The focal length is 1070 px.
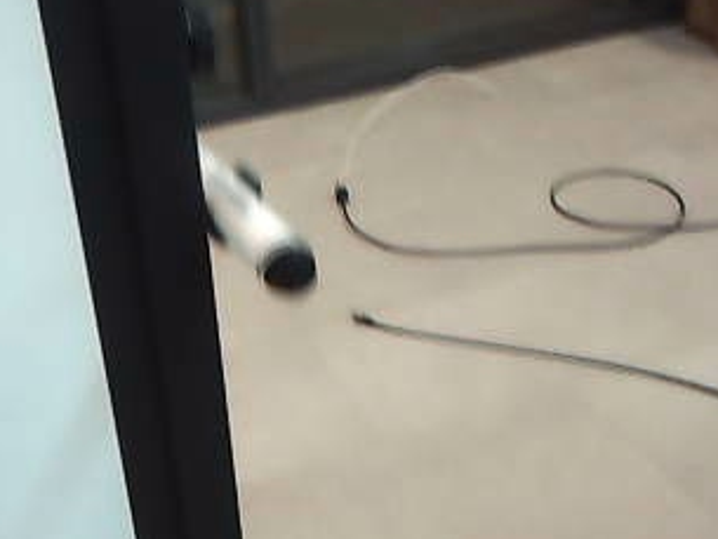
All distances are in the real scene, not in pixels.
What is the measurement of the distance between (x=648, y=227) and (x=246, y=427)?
89.9 centimetres

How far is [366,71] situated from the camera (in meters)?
2.65

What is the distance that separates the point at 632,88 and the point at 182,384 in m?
2.45

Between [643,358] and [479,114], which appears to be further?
[479,114]

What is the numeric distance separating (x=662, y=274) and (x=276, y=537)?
0.89m

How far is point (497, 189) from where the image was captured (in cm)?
222.3

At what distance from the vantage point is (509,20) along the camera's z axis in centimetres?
275.8

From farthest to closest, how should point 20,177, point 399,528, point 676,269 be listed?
1. point 676,269
2. point 399,528
3. point 20,177

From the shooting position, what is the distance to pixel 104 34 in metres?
0.28

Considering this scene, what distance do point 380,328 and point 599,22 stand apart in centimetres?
140.1

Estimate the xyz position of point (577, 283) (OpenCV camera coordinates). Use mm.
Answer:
(370, 25, 1893)

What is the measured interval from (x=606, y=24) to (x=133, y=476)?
8.820ft

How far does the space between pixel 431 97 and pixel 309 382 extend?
1.20 m

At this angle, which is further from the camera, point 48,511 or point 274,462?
point 274,462

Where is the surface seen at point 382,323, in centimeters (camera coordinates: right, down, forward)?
(3.9, 9.1, 180.9)

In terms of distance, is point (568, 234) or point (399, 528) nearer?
point (399, 528)

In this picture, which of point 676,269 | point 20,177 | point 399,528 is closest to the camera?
point 20,177

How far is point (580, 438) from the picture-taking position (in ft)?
5.02

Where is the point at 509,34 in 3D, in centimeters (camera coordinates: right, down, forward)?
(37.0, -58.7, 276.7)

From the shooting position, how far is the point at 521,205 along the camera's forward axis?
2157 mm

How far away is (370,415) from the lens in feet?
5.22

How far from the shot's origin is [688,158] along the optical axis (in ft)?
7.55

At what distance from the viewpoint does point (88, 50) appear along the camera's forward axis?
285mm
